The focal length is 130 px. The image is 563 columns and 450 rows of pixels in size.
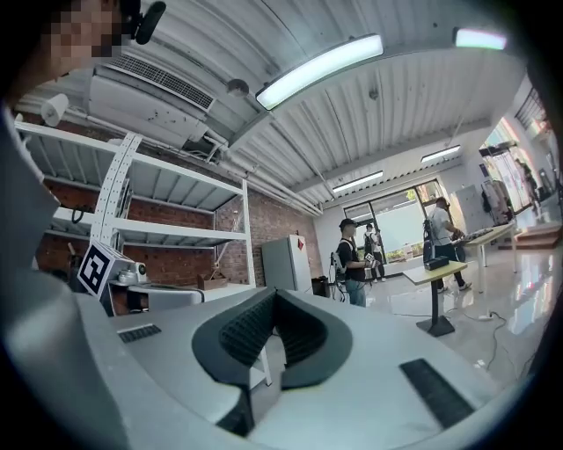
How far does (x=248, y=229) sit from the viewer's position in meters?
1.102

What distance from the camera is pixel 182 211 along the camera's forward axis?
1.233 metres

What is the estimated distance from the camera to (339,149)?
208.6 centimetres

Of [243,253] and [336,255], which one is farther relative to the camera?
[243,253]

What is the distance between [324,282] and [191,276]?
108.62 inches

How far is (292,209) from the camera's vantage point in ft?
11.401

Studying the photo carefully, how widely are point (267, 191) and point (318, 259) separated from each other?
280.6 centimetres

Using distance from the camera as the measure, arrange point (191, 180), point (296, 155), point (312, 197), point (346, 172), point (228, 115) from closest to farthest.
point (191, 180)
point (228, 115)
point (296, 155)
point (346, 172)
point (312, 197)

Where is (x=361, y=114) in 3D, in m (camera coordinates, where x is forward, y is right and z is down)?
(1.381, 1.141, -1.543)

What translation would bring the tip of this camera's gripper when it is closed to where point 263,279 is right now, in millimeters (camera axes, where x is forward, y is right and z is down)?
(1858, -248, 797)

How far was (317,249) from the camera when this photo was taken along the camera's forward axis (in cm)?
424.6

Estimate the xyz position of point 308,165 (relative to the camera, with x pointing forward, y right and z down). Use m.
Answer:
(2.460, 0.558, -1.153)

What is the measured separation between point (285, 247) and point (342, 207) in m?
3.367

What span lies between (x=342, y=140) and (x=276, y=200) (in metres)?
1.760

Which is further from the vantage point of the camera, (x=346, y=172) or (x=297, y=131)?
(x=346, y=172)

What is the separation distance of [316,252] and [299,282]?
2.625 metres

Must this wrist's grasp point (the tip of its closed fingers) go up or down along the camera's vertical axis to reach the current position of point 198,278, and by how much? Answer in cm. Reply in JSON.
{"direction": "down", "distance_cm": 36.2}

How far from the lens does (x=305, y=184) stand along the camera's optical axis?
2.947m

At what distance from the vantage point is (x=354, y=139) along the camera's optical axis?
1841 millimetres

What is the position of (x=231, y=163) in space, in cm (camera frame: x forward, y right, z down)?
(167.0, -65.7, -82.6)

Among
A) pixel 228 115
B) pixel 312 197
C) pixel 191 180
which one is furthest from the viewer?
pixel 312 197

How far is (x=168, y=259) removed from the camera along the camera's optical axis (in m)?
1.005

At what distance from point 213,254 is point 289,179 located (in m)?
2.214

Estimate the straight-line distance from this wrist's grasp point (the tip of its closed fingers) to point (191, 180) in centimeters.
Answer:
107.9

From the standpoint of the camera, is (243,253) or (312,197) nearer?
(243,253)

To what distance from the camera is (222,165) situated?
1.536m

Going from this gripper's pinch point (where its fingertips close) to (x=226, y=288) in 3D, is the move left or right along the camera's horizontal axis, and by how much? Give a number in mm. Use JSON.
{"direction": "left", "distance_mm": 372}
